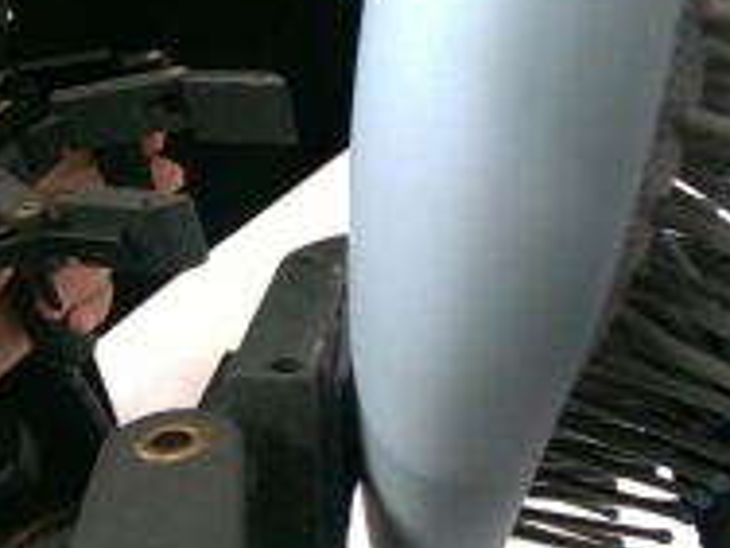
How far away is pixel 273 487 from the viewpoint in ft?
0.260

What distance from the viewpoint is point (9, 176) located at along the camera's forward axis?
0.262 meters

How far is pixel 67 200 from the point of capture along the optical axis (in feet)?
0.801

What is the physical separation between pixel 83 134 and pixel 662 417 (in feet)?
0.876

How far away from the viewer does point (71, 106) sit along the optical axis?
0.993 ft

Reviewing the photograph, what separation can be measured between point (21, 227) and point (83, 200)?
0.060 ft

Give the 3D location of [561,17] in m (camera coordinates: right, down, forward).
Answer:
(0.011, -0.015, 0.048)

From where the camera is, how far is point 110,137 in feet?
1.024

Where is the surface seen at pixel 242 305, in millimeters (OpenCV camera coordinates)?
(-68, 18, 484)

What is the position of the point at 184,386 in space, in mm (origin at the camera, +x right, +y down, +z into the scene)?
(-93, 59, 448)

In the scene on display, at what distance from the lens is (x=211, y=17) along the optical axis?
1128 mm

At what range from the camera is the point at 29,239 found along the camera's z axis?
0.244 m

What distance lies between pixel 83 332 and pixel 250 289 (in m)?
0.166

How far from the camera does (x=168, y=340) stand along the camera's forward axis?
0.501 meters

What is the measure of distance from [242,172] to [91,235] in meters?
0.980

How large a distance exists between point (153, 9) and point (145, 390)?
0.750 metres

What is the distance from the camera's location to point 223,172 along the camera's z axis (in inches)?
47.01
